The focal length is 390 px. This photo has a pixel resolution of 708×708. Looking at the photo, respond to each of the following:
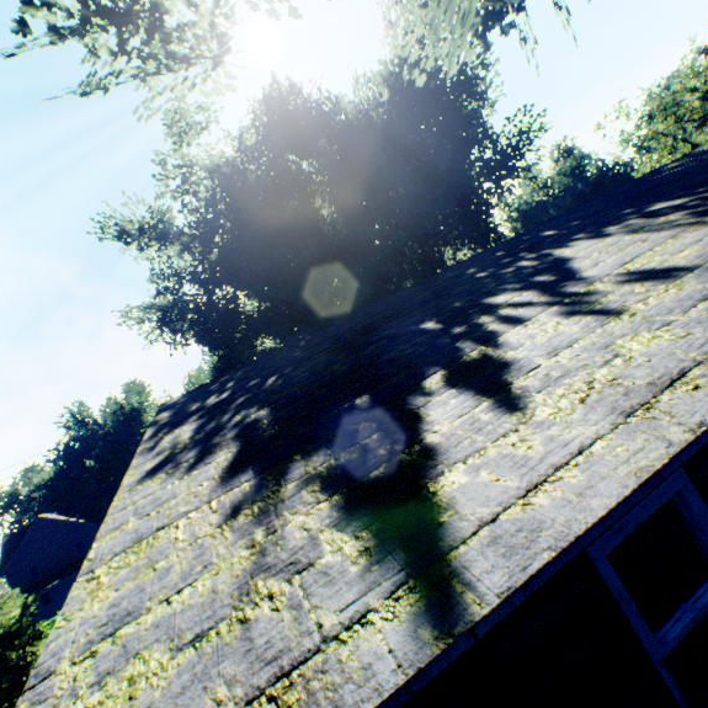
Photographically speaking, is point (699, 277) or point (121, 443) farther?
point (121, 443)

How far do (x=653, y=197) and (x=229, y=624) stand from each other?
837 centimetres

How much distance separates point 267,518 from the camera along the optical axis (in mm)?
1936

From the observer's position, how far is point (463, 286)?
5977mm

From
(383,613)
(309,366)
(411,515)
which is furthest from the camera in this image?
(309,366)

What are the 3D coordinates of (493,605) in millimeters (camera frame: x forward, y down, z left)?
(1066, 677, -375)

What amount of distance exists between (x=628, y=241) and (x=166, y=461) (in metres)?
5.29

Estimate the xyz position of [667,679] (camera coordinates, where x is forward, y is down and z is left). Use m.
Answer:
(2.50, 2.04, -1.97)

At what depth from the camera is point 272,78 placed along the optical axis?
19.1 metres

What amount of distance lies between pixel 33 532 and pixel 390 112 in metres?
61.6

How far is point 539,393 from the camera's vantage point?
6.69 feet

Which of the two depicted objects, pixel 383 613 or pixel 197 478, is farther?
pixel 197 478

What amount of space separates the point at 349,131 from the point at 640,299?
64.5 ft

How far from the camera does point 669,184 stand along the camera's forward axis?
292 inches

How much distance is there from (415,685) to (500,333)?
259cm

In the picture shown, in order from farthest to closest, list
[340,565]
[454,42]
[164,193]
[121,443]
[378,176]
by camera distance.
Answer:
[121,443], [164,193], [378,176], [454,42], [340,565]

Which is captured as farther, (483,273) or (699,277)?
(483,273)

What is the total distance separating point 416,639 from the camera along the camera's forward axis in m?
1.06

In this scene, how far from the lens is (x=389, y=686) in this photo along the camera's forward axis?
97 cm

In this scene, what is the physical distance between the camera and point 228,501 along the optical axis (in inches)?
90.1

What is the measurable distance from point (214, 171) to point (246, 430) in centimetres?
2436

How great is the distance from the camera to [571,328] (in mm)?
2695

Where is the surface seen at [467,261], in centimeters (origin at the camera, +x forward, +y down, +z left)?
(877, -204, -250)
